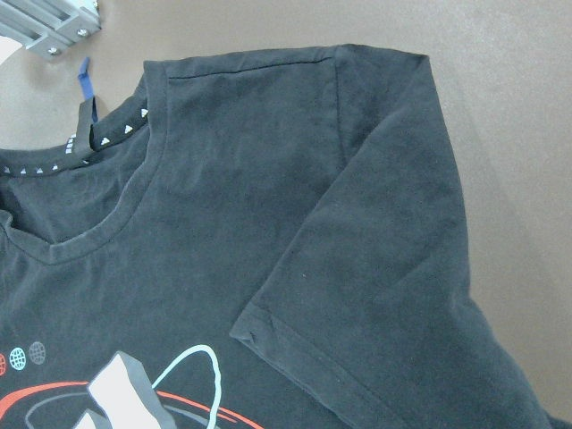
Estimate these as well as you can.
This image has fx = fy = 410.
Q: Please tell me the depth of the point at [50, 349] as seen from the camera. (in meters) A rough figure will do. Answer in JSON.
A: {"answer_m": 0.31}
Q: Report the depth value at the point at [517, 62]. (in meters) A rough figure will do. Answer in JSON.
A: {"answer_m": 0.22}
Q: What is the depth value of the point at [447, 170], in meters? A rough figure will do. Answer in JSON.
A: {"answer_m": 0.21}
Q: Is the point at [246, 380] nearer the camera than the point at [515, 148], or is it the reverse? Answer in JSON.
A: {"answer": "point at [515, 148]"}
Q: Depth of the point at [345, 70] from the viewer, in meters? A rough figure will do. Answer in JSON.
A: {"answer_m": 0.25}
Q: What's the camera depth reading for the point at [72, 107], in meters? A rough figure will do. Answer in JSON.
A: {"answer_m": 0.34}
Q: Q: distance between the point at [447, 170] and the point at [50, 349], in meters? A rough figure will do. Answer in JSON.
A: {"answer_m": 0.31}
